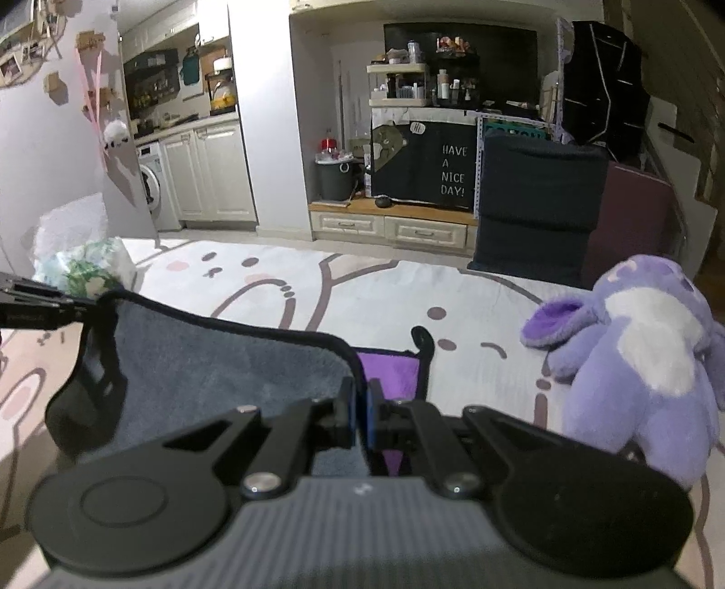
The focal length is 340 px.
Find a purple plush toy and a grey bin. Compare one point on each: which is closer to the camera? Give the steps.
Purple plush toy: pixel (643, 348), depth ≈ 18.4 cm
Grey bin: pixel (335, 174), depth ≈ 199.5 cm
Compare the depths: 18.4 < 199.5
Closer: purple plush toy
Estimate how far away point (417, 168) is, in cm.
182.7
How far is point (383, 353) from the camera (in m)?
0.294
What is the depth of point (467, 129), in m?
1.569
